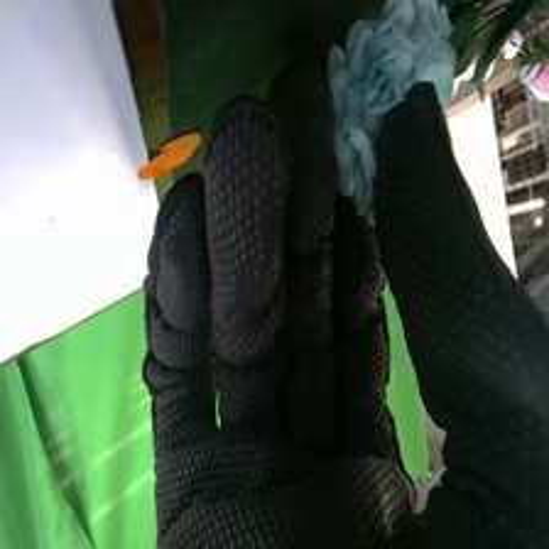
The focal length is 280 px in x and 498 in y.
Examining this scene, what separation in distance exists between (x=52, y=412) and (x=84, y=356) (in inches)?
5.82

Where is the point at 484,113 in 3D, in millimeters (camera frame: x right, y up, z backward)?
(1815, 784, -2407)

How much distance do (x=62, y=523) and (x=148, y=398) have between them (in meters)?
0.368

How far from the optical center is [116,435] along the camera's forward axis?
1.080m

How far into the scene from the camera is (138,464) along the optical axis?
3.619 feet

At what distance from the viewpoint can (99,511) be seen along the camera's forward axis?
1.049 m

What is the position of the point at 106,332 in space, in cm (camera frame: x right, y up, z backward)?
(-67.4, -13.2, -108.7)

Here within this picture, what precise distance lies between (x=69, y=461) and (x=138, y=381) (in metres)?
0.276

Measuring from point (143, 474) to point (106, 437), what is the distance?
16.2 cm

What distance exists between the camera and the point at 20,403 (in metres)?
0.986

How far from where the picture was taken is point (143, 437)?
111.4 centimetres

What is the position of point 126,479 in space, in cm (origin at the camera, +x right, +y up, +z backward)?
(-59.6, -45.9, -108.5)

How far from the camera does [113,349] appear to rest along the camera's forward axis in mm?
1092

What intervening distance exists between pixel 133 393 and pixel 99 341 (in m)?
0.173

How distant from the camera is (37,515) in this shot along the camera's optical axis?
39.41 inches

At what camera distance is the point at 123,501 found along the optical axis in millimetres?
1078

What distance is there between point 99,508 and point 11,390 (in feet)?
1.272

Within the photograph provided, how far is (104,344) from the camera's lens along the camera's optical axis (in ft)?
3.550
